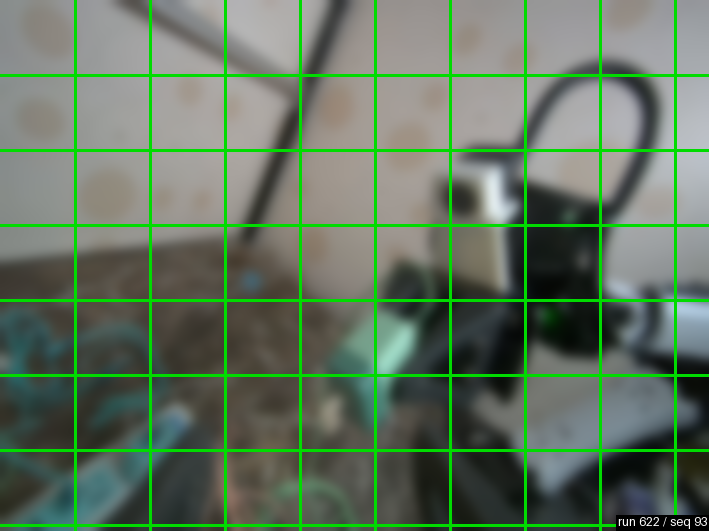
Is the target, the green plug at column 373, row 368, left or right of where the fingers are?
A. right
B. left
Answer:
A.
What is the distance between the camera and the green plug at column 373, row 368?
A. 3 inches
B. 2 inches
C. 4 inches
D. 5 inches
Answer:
D.
